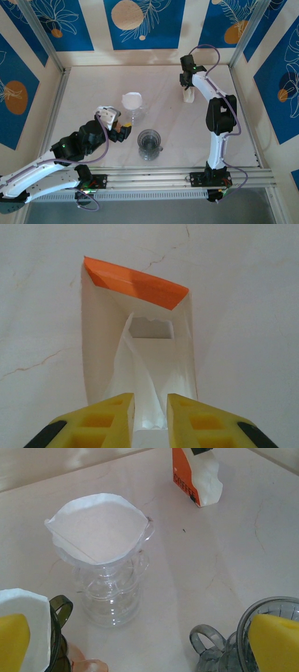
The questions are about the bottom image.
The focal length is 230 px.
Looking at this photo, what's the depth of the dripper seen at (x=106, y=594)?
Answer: 29.7 cm.
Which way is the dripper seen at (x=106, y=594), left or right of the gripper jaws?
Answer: Left.
